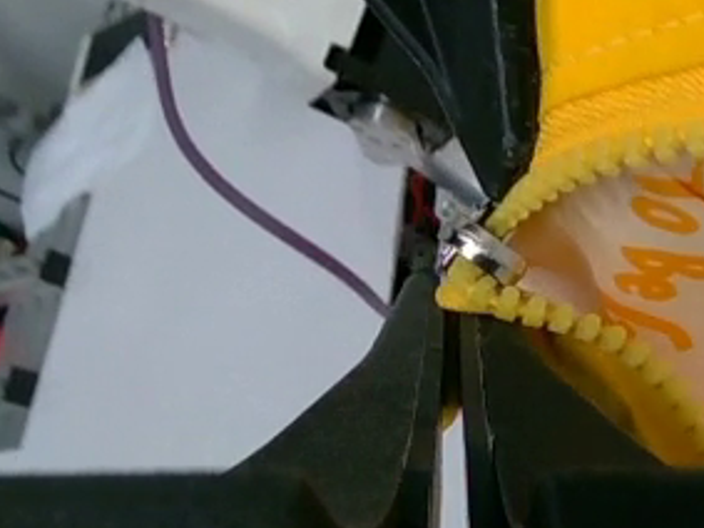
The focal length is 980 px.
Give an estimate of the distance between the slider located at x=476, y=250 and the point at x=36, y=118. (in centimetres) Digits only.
132.9

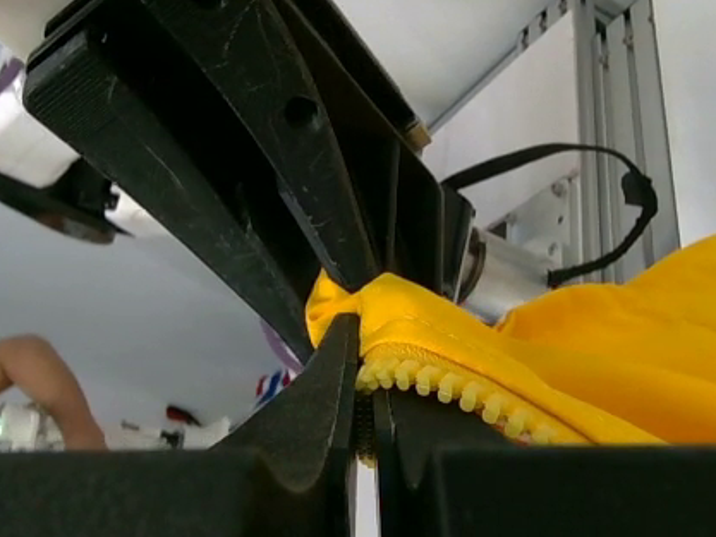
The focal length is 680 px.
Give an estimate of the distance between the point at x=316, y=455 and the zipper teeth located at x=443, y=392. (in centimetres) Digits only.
2.6

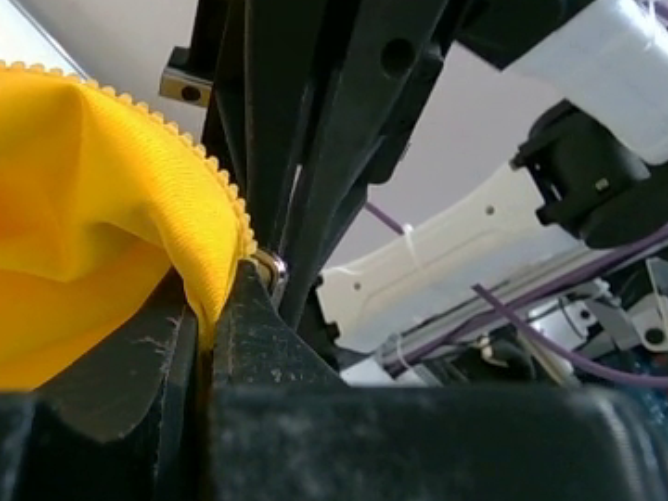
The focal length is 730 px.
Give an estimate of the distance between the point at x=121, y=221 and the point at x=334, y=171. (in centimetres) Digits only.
6.0

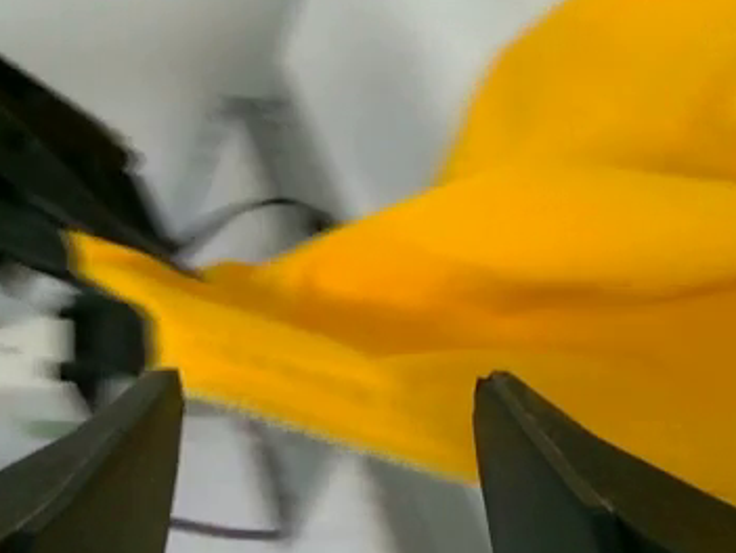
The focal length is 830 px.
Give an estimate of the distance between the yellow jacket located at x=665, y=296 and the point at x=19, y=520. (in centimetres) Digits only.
21.5

